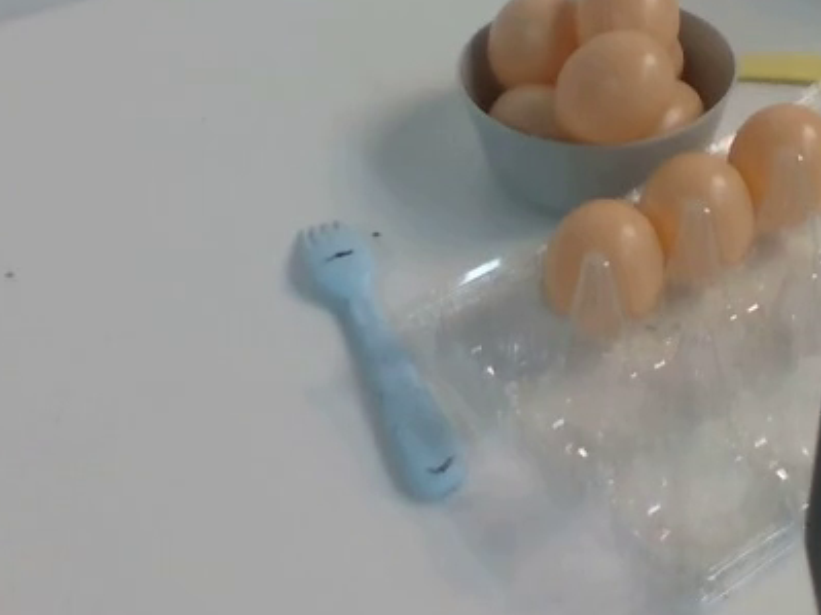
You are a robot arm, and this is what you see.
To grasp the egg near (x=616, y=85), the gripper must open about 5 cm.
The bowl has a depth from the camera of 52 cm.
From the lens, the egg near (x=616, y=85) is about 49 cm away.
